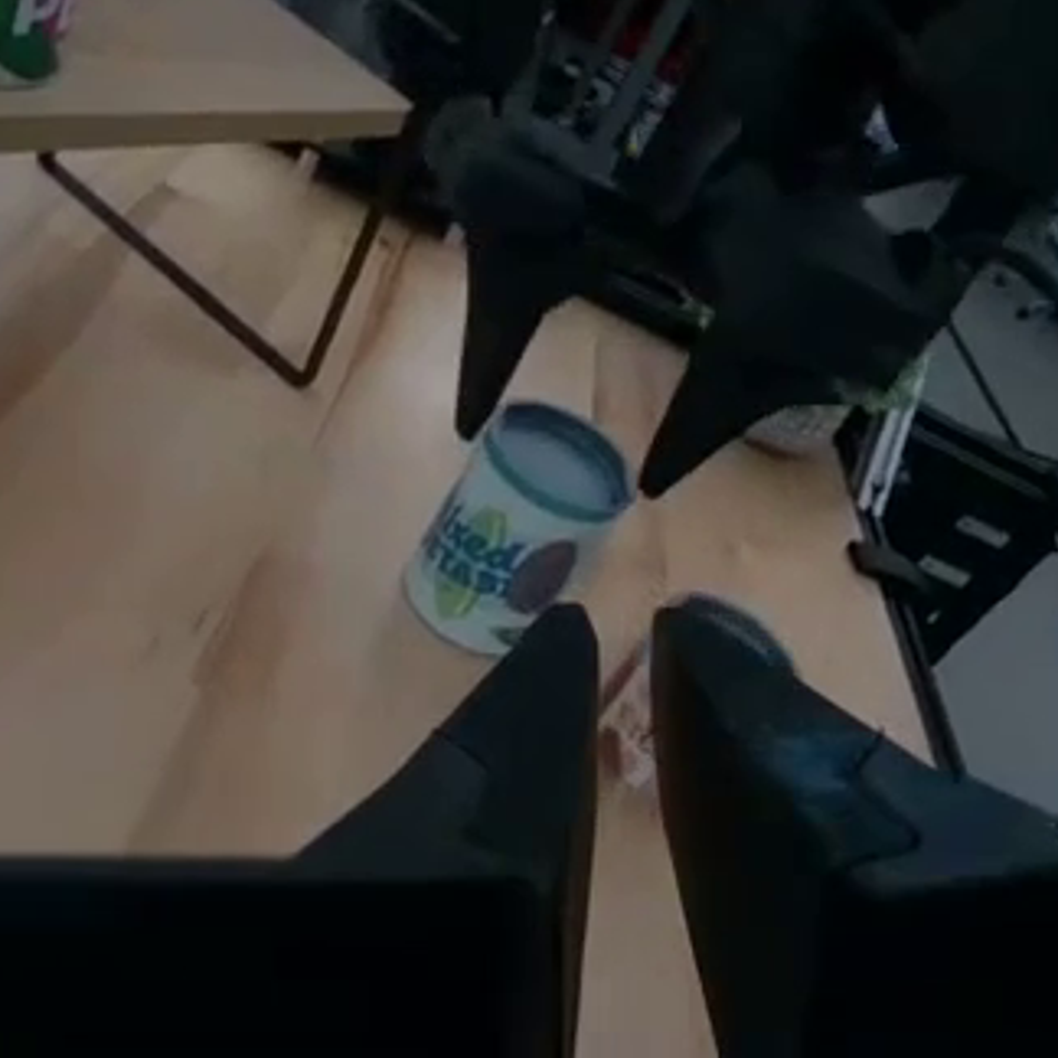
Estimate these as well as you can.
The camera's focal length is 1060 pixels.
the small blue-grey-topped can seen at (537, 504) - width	2 in
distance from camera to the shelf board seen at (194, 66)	14 in
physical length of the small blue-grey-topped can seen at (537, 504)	4 in
